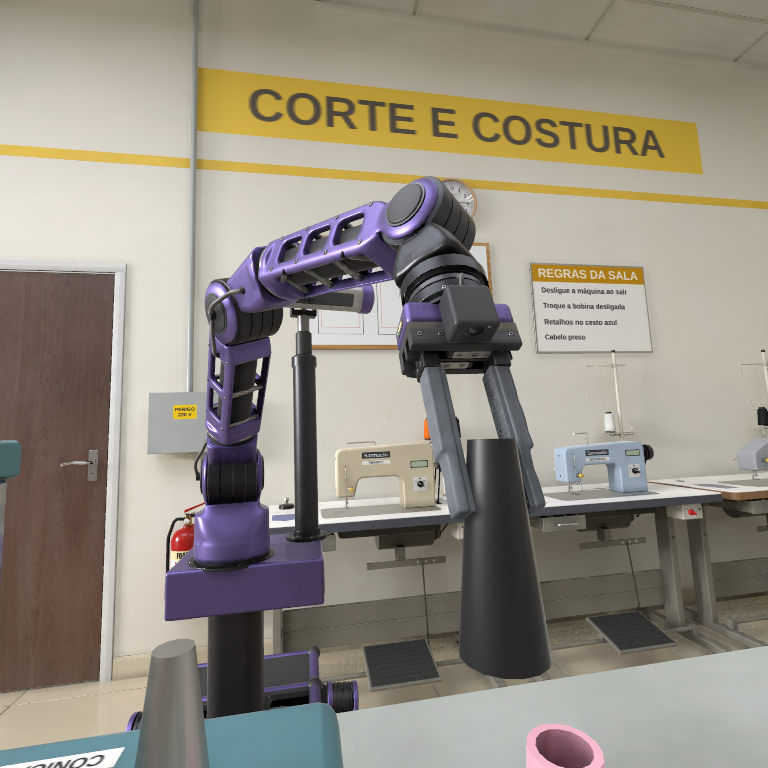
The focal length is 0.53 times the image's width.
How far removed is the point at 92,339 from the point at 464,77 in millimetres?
2751

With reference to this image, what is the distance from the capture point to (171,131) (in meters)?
2.372

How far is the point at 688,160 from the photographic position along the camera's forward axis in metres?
3.003

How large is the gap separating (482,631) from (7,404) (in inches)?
103.85

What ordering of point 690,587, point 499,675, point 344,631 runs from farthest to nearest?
1. point 690,587
2. point 344,631
3. point 499,675

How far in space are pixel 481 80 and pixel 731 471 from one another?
3033 mm

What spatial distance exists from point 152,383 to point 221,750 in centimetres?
227.2

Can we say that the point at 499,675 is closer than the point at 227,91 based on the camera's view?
Yes

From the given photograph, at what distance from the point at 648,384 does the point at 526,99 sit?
204.8cm

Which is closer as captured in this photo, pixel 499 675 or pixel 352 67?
pixel 499 675

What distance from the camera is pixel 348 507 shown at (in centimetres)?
189.2

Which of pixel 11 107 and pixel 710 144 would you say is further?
pixel 710 144

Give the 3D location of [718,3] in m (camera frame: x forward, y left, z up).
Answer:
(2.751, -2.177, 2.476)

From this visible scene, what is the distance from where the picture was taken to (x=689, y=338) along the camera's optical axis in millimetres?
2819

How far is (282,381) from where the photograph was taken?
2.311 meters

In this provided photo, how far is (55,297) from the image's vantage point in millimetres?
2163

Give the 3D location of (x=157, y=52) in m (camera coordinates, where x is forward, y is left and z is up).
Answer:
(2.414, 1.293, 1.893)

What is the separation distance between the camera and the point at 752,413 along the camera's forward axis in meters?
2.835

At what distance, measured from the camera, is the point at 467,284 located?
0.304 m

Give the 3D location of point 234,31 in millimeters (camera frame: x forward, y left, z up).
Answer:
(2513, 889, 2096)

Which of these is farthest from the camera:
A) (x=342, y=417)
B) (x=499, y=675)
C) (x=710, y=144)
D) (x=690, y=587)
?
(x=710, y=144)

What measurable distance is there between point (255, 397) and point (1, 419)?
119.1 cm

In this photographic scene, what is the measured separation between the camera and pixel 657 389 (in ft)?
8.947
